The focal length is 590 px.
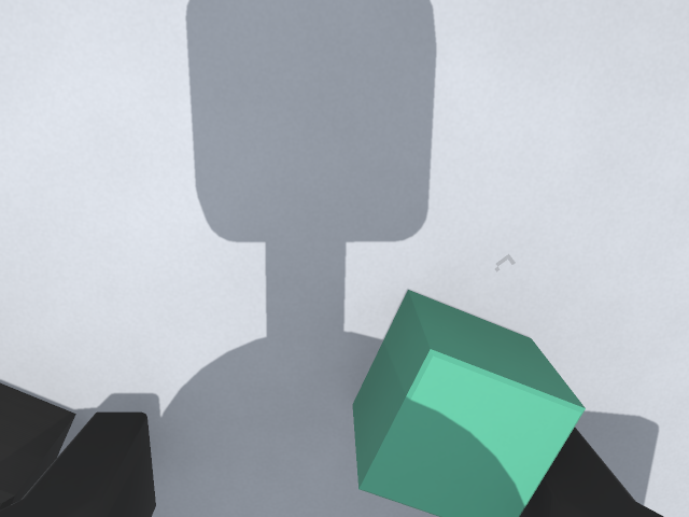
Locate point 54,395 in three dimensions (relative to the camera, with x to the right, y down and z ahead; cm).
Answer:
(-5.8, 2.7, 11.7)

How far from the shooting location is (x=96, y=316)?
0.112 metres

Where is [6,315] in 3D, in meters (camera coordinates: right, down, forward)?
(-0.064, 0.011, 0.112)

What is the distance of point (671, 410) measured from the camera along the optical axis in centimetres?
12.2

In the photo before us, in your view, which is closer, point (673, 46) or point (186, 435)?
point (673, 46)

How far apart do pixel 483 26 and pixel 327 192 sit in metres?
0.039

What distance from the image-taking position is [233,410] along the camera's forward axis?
0.119 metres

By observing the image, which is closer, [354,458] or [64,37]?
[64,37]

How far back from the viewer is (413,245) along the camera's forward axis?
11.0 cm

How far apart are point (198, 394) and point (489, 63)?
0.083m

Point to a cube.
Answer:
(459, 414)

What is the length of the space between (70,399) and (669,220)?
0.398 ft

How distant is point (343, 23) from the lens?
0.321 ft

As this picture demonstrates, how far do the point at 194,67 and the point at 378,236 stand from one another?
0.044 meters

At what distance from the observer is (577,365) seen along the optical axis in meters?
0.118

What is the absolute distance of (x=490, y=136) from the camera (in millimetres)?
104

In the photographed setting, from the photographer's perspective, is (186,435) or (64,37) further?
(186,435)

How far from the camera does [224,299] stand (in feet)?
0.367
